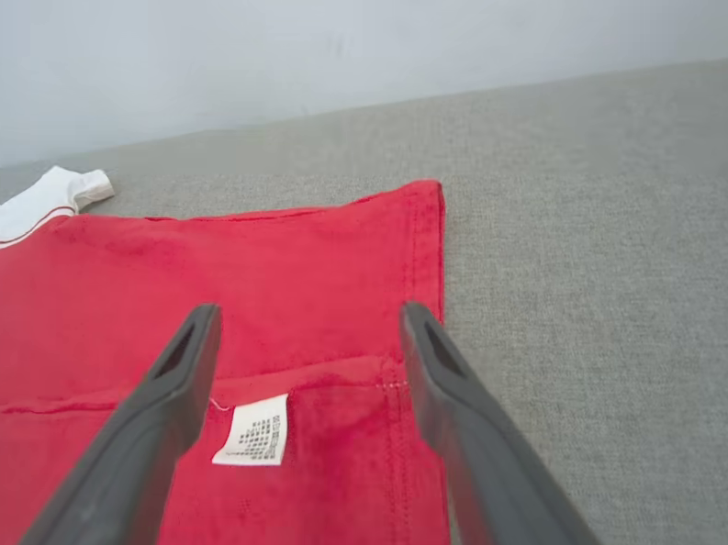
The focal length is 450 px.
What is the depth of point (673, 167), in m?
0.236
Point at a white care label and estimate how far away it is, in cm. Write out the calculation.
Location: (256, 440)
Edge pixels: (249, 404), (249, 465)
Size in pixels = 465 − 404 = 61 px
Physical size ≈ 2.2 cm
Distance from the camera = focal length × physical size ÷ size in pixels = 450 × 2.2 ÷ 61 = 16.2 cm
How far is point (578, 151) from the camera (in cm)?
26.1
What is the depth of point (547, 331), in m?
0.188
